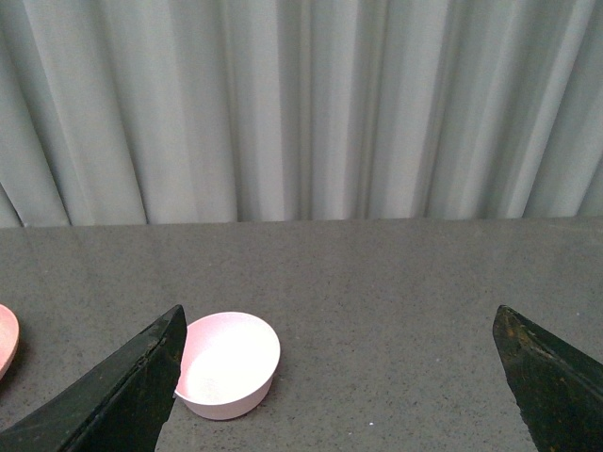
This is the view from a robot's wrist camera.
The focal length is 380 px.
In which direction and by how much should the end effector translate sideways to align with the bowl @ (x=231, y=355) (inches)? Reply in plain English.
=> Compared with the fingertips, the bowl @ (x=231, y=355) sits off to the side by 3.7 inches to the left.
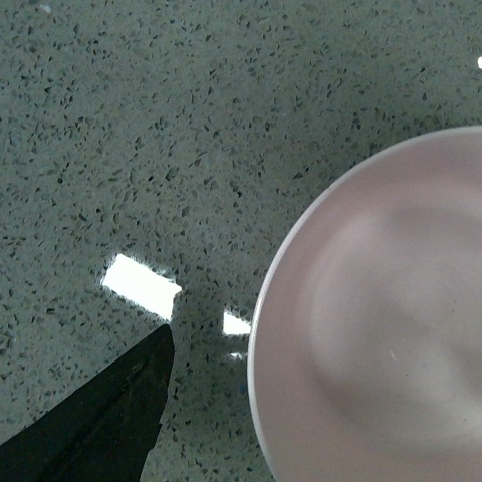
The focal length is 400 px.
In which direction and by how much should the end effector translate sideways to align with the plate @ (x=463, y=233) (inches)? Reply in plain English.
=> Compared with the fingertips, the plate @ (x=463, y=233) sits off to the side by 2.0 inches to the right.
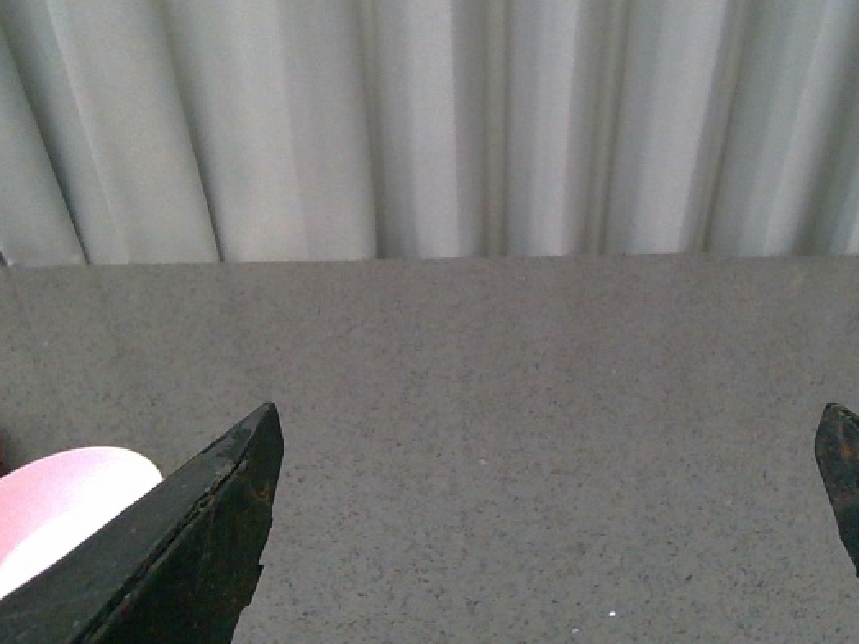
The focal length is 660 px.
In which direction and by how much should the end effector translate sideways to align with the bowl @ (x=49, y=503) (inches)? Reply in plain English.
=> Compared with the fingertips, the bowl @ (x=49, y=503) sits off to the side by 11.2 inches to the left.
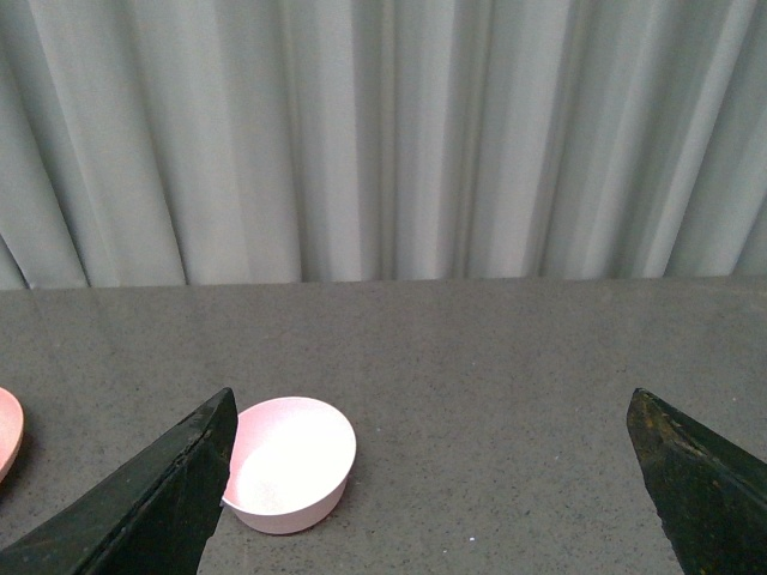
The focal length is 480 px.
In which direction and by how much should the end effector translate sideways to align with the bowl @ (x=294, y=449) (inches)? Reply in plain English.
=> Compared with the fingertips, the bowl @ (x=294, y=449) sits off to the side by 3.7 inches to the left.
